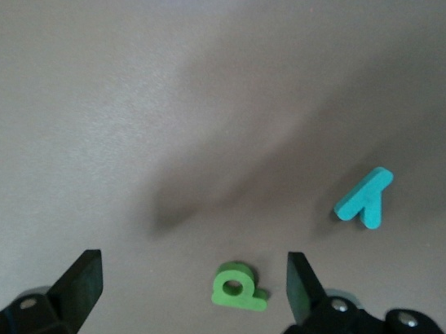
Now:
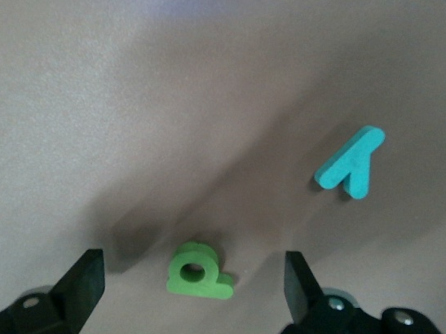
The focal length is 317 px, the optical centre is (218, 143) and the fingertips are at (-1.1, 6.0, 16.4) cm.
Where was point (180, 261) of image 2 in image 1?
[222, 278]
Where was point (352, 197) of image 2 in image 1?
[367, 227]
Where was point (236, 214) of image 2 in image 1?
[268, 239]
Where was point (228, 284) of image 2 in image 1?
[262, 299]
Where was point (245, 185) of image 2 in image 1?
[276, 215]
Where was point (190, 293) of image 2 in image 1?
[231, 305]
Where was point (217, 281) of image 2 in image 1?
[253, 295]
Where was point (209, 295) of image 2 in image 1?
[246, 307]
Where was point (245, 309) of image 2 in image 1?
[277, 320]
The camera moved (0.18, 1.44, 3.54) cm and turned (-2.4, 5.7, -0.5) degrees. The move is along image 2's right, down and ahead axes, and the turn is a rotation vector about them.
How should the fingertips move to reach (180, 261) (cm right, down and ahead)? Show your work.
Same point in image 1: (222, 278)
Lens distortion: small
Corrected for the turn = (222, 278) rotated by (2.4, -5.7, 0.5) degrees = (189, 263)
Parallax in x = 189 − 180 = 9 px, too small to triangulate
Depth by eye ≈ 14.6 cm
Right of the camera = (x − centre x) × depth ÷ focal length = (180 − 218) × 14.6 ÷ 317 = -1.8 cm
Down from the camera = (y − centre y) × depth ÷ focal length = (261 − 143) × 14.6 ÷ 317 = 5.4 cm
Offset = (right, down, depth) − fingertips = (-1.8, 5.4, 14.6) − (-1.1, 6.0, 16.4) = (-0.7, -0.6, -1.8) cm
Would closing now pinch that exact spot? yes
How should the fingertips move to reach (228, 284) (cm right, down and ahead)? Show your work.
Same point in image 1: (262, 299)
Lens distortion: small
Corrected for the turn = (262, 299) rotated by (2.4, -5.7, 0.5) degrees = (228, 282)
Parallax in y = 282 − 284 = -2 px, too small to triangulate
Depth by eye ≈ 15.1 cm
Right of the camera = (x − centre x) × depth ÷ focal length = (228 − 218) × 15.1 ÷ 317 = 0.5 cm
Down from the camera = (y − centre y) × depth ÷ focal length = (284 − 143) × 15.1 ÷ 317 = 6.7 cm
Offset = (right, down, depth) − fingertips = (0.5, 6.7, 15.1) − (-1.1, 6.0, 16.4) = (1.6, 0.7, -1.3) cm
Would closing now pinch that exact spot? yes
